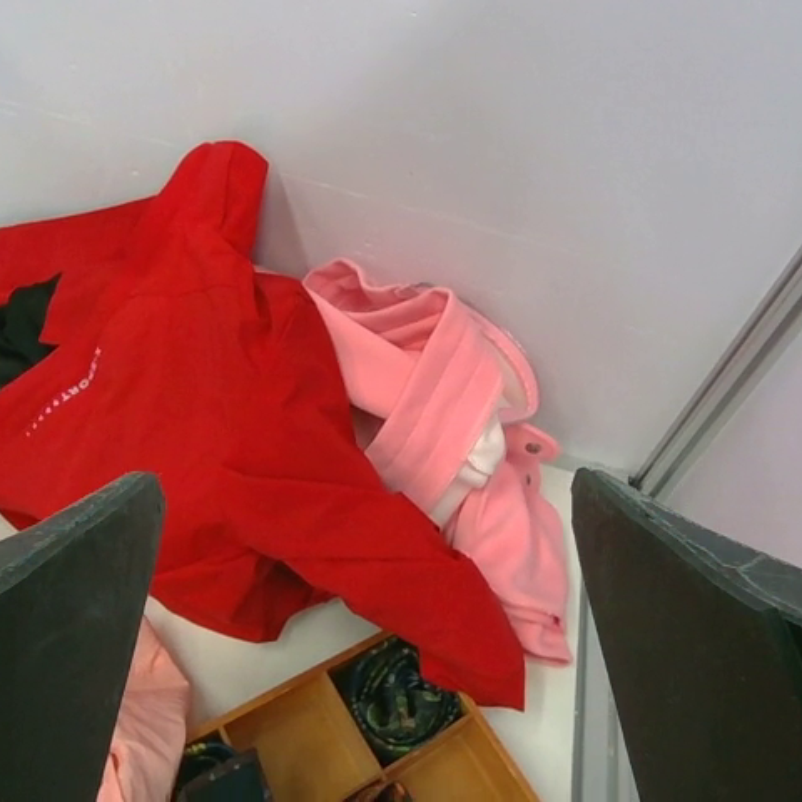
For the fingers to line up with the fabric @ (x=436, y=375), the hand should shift 2.1 in right.
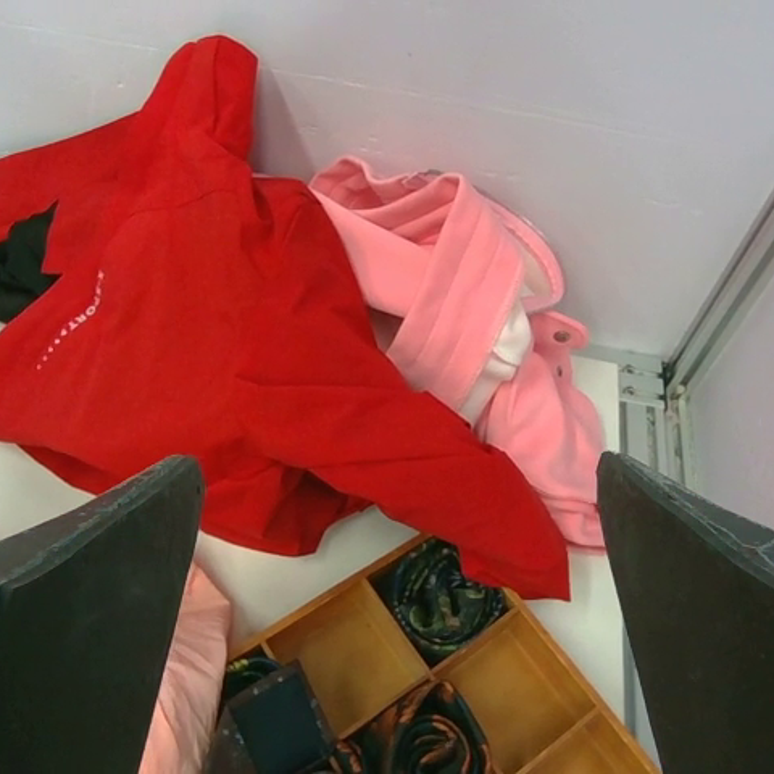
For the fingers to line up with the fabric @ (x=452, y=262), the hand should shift 1.5 in right.
